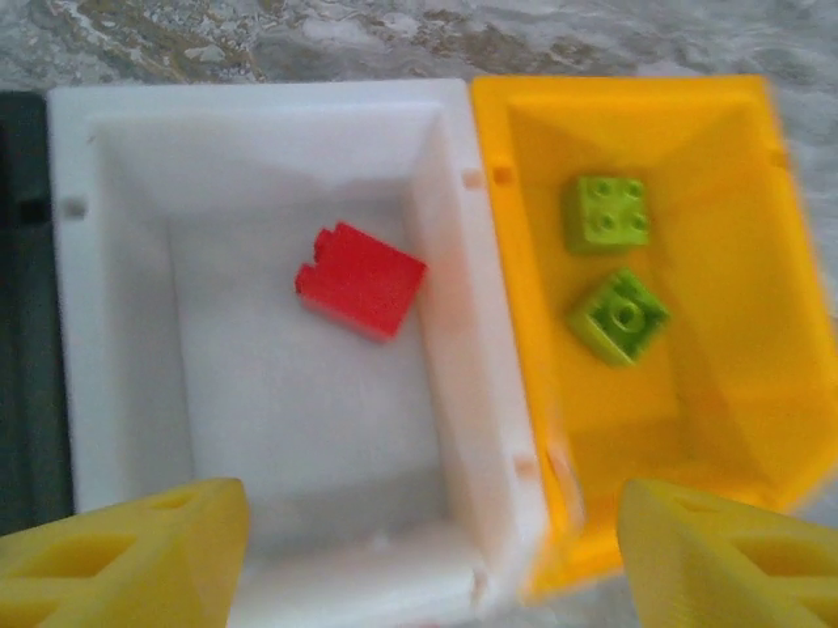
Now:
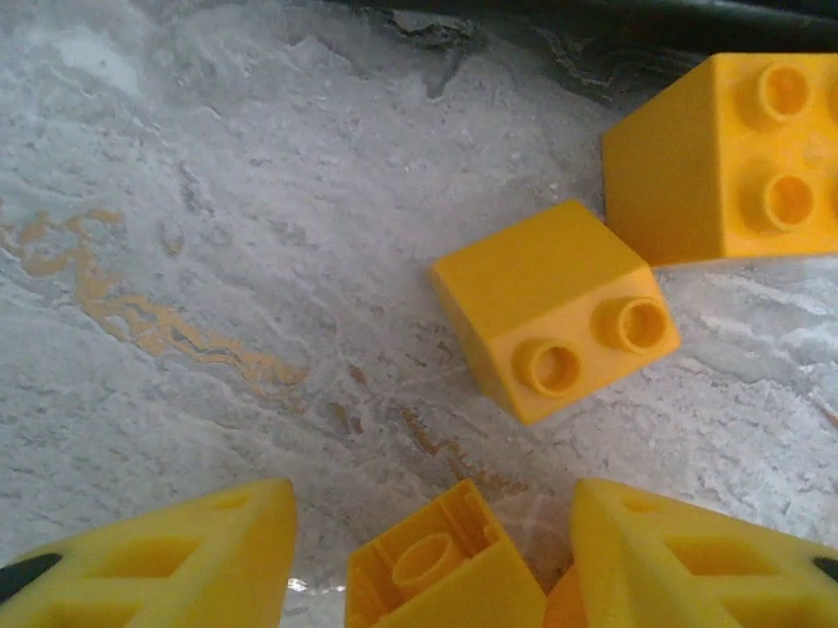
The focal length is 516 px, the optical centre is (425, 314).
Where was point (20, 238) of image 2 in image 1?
out of view
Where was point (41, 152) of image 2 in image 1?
out of view
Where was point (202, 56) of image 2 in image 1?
out of view
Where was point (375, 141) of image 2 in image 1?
out of view
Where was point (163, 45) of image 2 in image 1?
out of view
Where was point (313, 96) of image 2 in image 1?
out of view
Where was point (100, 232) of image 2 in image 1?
out of view
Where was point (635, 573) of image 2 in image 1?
on the gripper
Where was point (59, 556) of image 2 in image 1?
on the gripper
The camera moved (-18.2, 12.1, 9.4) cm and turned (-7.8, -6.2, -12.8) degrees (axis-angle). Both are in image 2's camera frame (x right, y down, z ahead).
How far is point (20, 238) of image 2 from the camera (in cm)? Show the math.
Match in image 1: out of view, so can't triangulate
Depth by eye ≈ 10.1 cm
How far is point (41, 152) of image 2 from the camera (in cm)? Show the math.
Match in image 1: out of view, so can't triangulate
Depth by eye ≈ 10.1 cm
